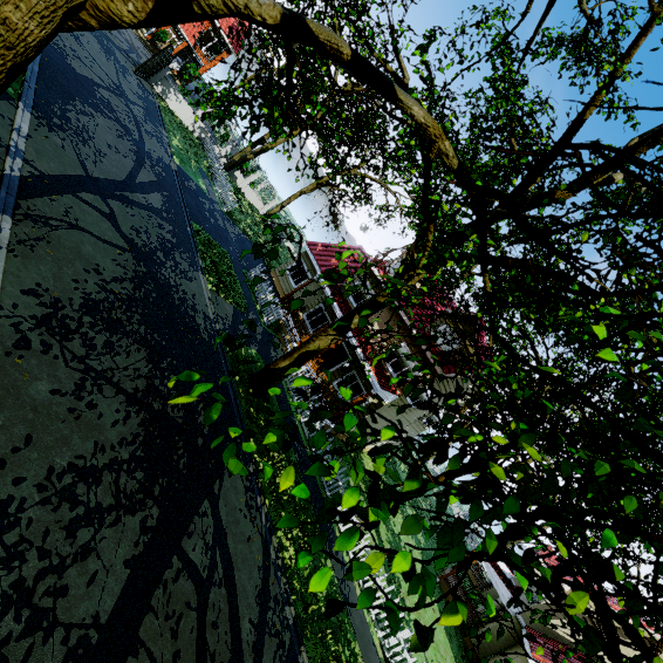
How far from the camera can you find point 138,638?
5502mm

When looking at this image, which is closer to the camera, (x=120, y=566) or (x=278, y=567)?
(x=120, y=566)

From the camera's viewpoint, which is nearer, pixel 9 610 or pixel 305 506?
pixel 9 610

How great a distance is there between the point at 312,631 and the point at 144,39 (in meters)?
41.9

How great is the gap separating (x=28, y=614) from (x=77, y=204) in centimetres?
908

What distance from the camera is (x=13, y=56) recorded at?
4.47 m

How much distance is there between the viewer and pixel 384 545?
17.2 meters

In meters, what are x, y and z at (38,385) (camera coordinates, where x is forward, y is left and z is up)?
(6.18, 4.69, -0.86)

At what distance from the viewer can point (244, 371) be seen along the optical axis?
45.1ft

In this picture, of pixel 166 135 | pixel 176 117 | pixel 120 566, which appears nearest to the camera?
pixel 120 566

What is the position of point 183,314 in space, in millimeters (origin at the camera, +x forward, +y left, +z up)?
(11958, 4658, 555)

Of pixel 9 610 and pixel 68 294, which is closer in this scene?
pixel 9 610

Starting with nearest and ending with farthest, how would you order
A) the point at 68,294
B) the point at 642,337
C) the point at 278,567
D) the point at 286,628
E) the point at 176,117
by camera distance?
1. the point at 642,337
2. the point at 68,294
3. the point at 286,628
4. the point at 278,567
5. the point at 176,117

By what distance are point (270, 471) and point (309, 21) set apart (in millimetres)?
5327

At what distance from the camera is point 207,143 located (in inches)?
1138

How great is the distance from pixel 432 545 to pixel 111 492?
85.9 feet

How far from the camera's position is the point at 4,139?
8.65 m

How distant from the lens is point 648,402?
12226 millimetres

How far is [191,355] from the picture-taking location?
11053 mm

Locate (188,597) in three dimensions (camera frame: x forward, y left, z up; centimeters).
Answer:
(658, 244, -453)

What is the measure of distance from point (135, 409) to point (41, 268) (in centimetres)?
333

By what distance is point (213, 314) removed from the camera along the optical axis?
14128mm

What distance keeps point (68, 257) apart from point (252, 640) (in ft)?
28.9
